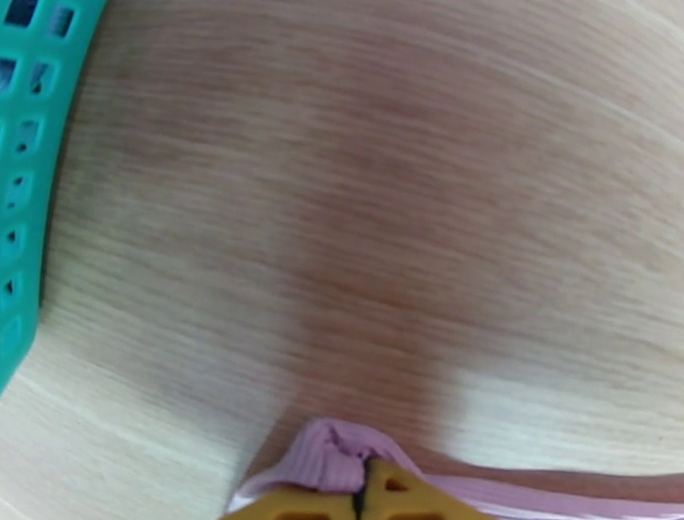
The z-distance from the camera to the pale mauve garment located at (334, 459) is 3.3in.
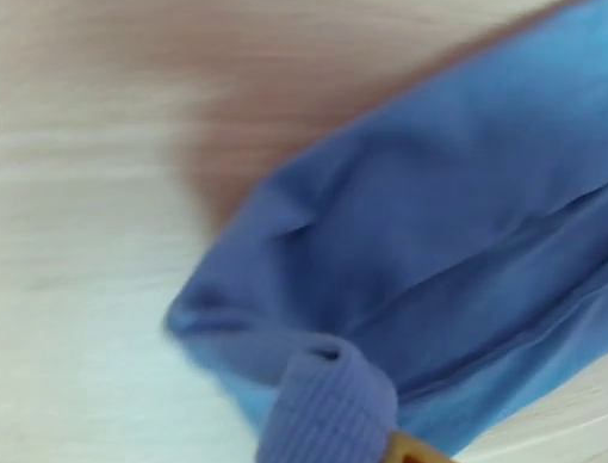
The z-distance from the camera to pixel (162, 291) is 7.2in.
